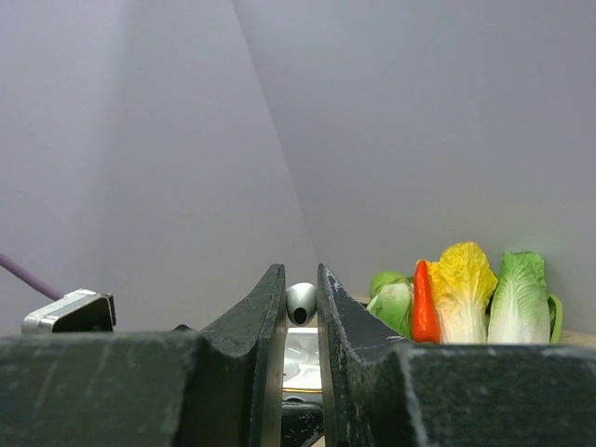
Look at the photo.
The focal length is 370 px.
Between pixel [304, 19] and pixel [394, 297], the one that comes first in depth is pixel [394, 297].
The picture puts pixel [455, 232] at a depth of 0.732m.
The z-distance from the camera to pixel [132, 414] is 0.030m.
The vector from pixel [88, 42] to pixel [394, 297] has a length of 0.736m.
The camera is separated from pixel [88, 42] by 0.679m.
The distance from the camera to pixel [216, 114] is 0.859m.
